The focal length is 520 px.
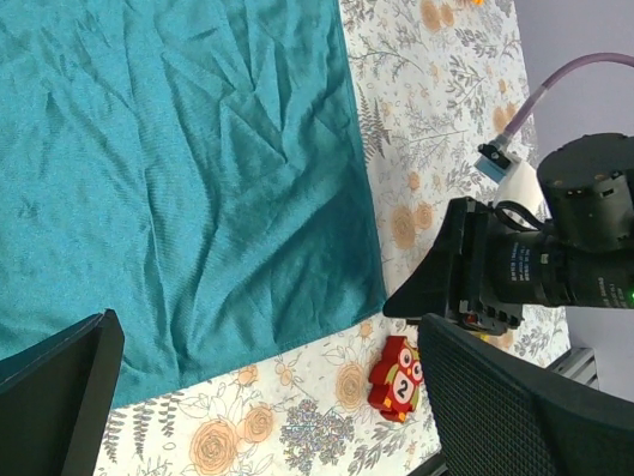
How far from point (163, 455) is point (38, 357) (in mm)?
256

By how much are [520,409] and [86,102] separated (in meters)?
0.309

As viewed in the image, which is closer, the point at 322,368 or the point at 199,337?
the point at 199,337

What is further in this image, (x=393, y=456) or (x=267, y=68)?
(x=393, y=456)

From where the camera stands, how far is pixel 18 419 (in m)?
0.085

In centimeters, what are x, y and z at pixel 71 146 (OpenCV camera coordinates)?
(-15.0, -5.5, 30.3)

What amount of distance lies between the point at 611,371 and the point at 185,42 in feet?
2.705

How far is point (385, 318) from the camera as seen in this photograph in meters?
0.499

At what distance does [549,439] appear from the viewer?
7.9 cm

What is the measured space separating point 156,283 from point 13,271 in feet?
0.288

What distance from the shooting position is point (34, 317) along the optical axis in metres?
0.276

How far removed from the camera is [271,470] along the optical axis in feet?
1.254

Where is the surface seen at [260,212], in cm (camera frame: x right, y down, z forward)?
(-4.5, -2.0, 40.4)

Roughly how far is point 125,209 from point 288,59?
20.6cm

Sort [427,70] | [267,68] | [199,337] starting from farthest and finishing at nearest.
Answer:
[427,70]
[267,68]
[199,337]

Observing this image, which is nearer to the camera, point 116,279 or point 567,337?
point 116,279

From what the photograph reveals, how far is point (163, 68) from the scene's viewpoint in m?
0.356

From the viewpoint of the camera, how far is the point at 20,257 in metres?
0.275

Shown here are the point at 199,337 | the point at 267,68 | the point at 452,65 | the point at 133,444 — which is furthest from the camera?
the point at 452,65

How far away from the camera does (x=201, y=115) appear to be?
0.375m

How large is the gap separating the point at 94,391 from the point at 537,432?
0.098m

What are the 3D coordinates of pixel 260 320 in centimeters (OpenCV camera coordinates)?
(-4.4, 6.3, 39.1)

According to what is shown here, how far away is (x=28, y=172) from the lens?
0.284 metres
